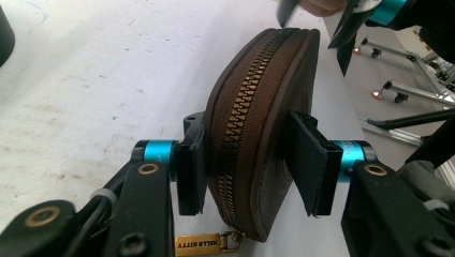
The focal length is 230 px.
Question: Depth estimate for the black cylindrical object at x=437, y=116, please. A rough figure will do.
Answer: 48 in

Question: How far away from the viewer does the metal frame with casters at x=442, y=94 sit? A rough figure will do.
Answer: 69 in

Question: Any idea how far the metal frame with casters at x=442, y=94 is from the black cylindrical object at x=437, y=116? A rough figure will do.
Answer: 31 in

